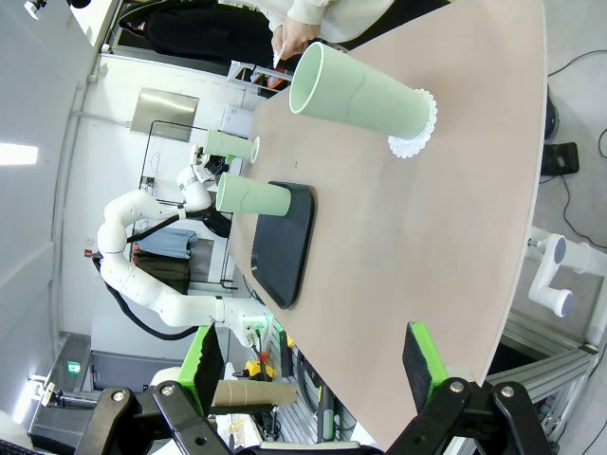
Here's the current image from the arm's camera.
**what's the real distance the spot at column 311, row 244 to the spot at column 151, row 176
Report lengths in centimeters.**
407.6 centimetres.

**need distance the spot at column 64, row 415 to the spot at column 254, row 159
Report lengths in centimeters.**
376.6 centimetres.

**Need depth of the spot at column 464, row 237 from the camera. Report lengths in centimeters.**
33.0 centimetres.

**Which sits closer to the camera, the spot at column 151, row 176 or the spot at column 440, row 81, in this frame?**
The spot at column 440, row 81.

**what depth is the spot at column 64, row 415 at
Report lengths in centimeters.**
282.1 centimetres.

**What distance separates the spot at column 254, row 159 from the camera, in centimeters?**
116.8 centimetres.

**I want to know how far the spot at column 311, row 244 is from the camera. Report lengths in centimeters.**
65.9 centimetres.

